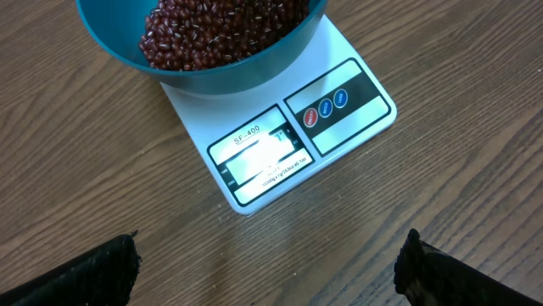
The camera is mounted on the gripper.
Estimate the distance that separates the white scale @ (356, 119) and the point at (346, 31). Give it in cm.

Roughly 9 cm

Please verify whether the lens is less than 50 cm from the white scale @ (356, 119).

Yes

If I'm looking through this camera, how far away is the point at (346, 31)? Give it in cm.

Roughly 25 cm

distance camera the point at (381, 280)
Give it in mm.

Roughly 200 mm

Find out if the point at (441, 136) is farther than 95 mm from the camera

Yes

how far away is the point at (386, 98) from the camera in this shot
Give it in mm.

Roughly 216 mm

